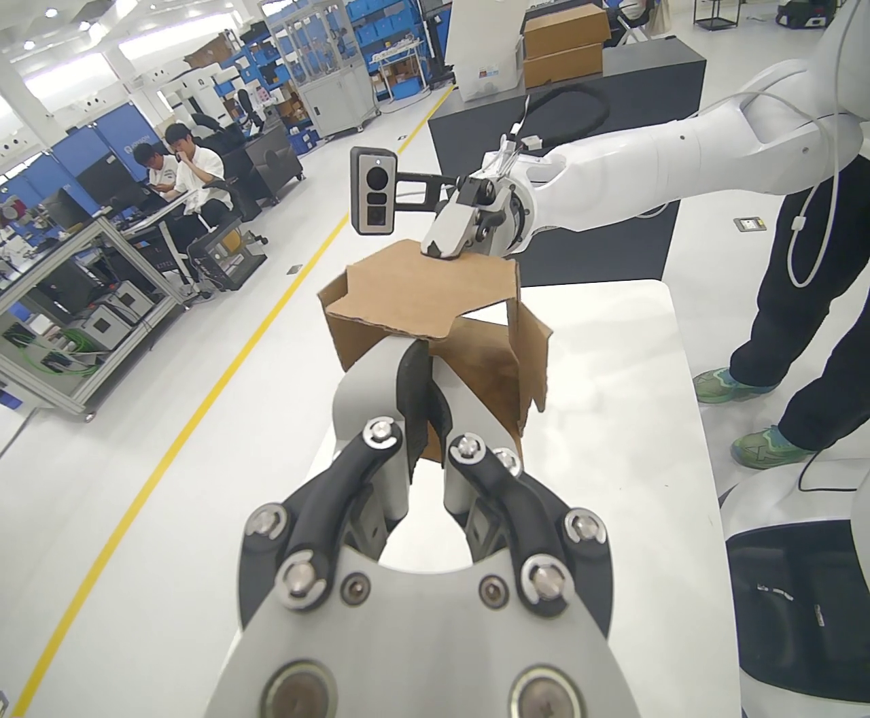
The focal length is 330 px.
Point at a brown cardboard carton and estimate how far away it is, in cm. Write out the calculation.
Pixel: (581, 26)
Edges: (524, 39), (607, 20)
Size in the image = √((607 − 524)² + (39 − 20)²) = 85 px
Actual size ≈ 21.0 cm
Depth = focal length × actual size ÷ size in the image = 330 × 21.0 ÷ 85 = 81.5 cm
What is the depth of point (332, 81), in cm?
476.4
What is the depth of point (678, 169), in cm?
29.1
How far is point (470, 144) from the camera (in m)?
1.003
